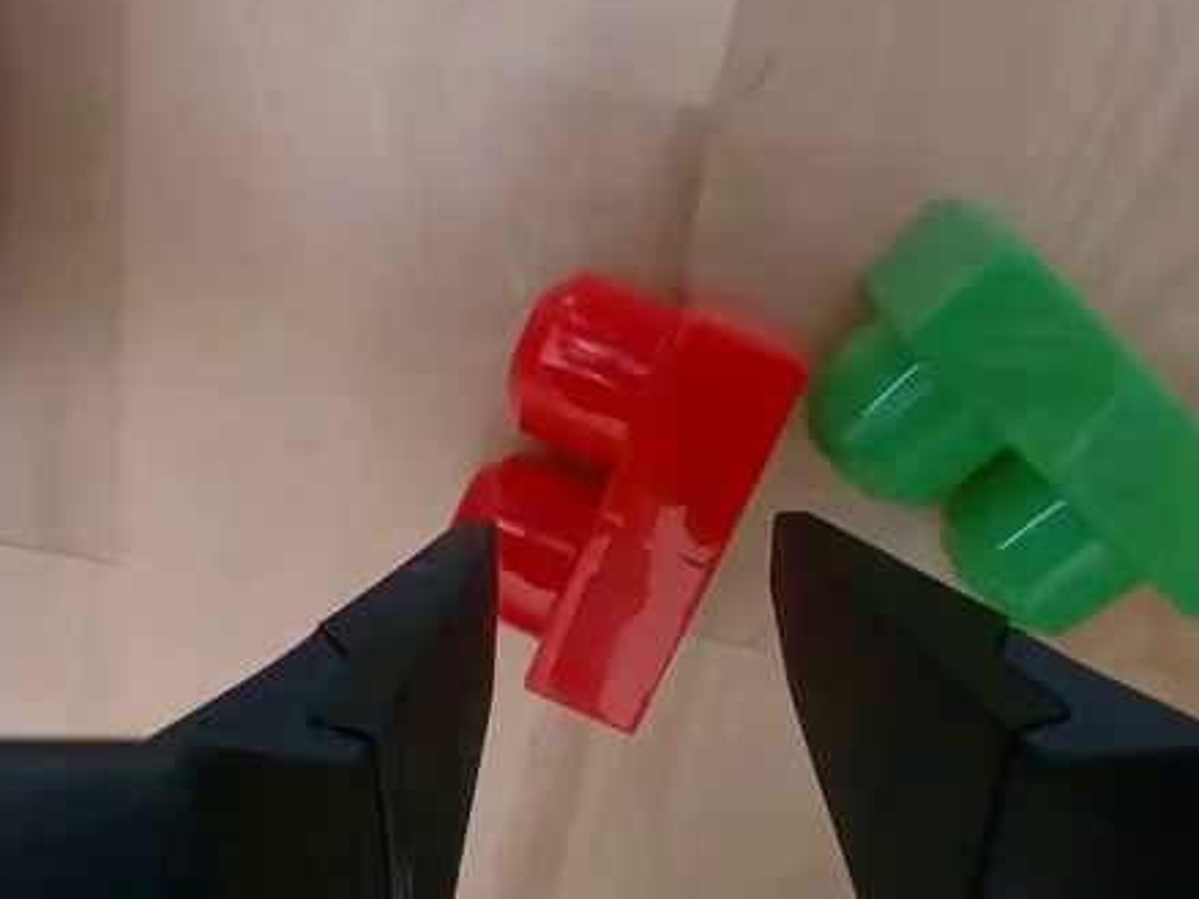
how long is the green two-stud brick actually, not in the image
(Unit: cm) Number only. 6.3
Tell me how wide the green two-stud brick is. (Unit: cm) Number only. 3.9
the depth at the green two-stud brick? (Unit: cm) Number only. 11.7
